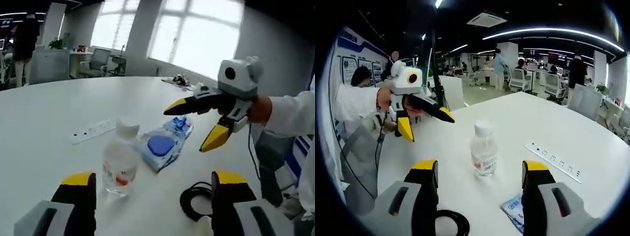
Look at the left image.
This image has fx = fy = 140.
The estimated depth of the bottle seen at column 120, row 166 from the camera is 0.6 feet.
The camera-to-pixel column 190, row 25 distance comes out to 7.1 feet.
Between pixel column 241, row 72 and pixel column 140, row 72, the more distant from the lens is pixel column 140, row 72.
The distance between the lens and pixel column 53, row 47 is 7.2 feet.
